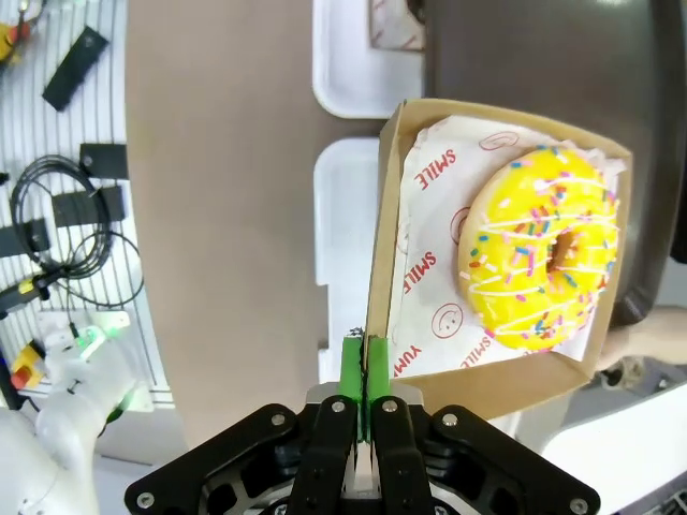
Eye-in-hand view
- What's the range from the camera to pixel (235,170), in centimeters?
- It's 45.9 centimeters away.
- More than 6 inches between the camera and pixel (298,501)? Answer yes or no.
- No.
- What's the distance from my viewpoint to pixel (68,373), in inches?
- 21.2 inches or so.
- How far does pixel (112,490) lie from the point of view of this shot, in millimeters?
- Looks like 1599 millimeters.
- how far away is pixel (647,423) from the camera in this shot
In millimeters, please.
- Around 775 millimeters.
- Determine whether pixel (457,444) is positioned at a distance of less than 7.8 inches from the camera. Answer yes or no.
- Yes.
